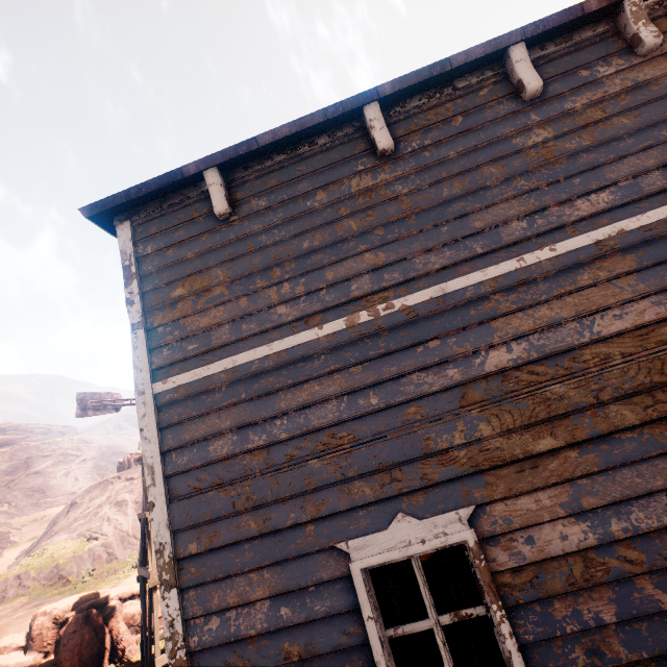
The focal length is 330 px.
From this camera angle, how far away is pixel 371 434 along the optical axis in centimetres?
273

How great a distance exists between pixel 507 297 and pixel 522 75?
222 centimetres

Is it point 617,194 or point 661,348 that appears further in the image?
point 617,194

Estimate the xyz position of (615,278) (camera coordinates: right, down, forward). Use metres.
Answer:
(2.28, -0.44, 2.69)

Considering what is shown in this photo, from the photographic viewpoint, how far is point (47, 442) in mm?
64250

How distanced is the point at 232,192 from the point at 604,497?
13.8 feet

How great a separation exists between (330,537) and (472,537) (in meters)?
1.04

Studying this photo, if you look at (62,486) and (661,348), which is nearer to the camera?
(661,348)

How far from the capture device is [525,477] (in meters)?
2.45

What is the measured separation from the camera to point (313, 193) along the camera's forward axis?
3.43 m

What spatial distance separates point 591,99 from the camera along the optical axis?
3115 mm

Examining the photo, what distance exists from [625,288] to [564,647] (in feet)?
8.51

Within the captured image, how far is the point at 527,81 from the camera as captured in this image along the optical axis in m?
3.16

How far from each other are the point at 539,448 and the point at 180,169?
417 centimetres

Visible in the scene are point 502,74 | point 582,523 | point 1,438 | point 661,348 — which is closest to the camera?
point 582,523

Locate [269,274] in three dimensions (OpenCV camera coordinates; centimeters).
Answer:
(-63, -58, 327)

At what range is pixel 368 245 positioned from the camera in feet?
10.3

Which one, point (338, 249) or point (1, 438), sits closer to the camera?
point (338, 249)

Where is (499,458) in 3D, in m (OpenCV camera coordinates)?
(1.25, 0.94, 2.51)

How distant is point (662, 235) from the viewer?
2.71 meters

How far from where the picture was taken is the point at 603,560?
88.7 inches

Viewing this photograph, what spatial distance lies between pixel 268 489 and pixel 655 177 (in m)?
4.19

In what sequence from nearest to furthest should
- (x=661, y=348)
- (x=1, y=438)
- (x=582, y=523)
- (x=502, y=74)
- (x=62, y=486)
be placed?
(x=582, y=523) → (x=661, y=348) → (x=502, y=74) → (x=62, y=486) → (x=1, y=438)
